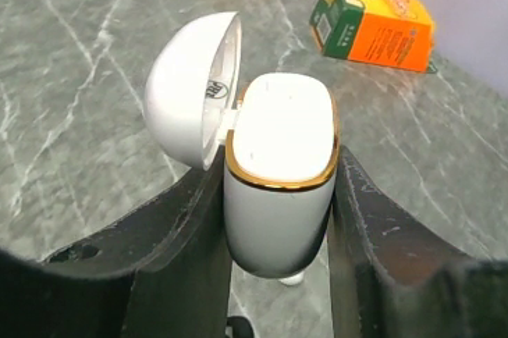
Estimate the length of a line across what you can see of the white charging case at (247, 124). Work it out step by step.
True size: about 5.4 cm
Edges: (184, 27), (321, 237)
Size in pixels = sqrt((321 - 184)^2 + (237 - 27)^2) = 251 px
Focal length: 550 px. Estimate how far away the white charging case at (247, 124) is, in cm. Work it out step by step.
Distance from the camera = focal length * true size / size in pixels = 550 * 5.4 / 251 = 11.8 cm
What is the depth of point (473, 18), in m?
0.741
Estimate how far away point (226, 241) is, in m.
0.116
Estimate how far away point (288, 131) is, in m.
0.115
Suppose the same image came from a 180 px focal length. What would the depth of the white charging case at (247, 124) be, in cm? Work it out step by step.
Distance from the camera = focal length * true size / size in pixels = 180 * 5.4 / 251 = 3.9 cm
